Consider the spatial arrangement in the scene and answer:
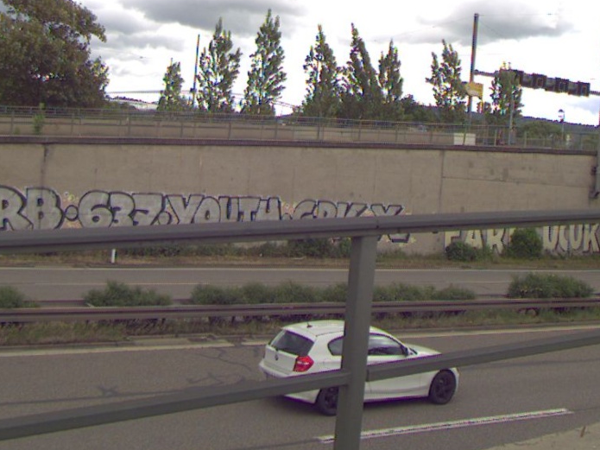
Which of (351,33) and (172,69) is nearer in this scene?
(172,69)

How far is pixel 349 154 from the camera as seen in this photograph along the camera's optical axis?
140ft

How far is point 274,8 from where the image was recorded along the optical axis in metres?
52.2

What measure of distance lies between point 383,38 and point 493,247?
1677 cm

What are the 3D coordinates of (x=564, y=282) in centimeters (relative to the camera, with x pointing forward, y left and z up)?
(2938, -878, -176)

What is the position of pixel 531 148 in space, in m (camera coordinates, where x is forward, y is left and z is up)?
(50.71, -13.53, 4.41)

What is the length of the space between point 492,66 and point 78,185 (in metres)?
40.6

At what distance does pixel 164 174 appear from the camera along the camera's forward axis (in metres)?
36.9

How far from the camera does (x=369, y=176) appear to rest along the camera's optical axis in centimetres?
4360

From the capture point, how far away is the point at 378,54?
5761cm

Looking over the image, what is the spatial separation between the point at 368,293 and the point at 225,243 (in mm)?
14827

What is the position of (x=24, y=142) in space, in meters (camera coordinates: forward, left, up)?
(33.10, 10.97, 3.15)

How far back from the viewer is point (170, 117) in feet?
144

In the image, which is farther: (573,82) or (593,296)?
(573,82)

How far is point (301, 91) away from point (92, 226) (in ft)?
116

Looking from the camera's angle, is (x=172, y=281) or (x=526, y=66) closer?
(x=172, y=281)

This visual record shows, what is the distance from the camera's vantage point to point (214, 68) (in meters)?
57.2

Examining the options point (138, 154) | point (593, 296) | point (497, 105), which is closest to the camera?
point (593, 296)

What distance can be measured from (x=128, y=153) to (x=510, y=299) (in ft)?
55.0

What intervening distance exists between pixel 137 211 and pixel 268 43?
18.5 m

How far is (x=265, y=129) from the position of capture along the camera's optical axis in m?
47.3

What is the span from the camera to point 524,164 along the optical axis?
50.5 m

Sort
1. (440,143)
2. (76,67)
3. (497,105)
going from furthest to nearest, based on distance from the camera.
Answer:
(497,105), (440,143), (76,67)
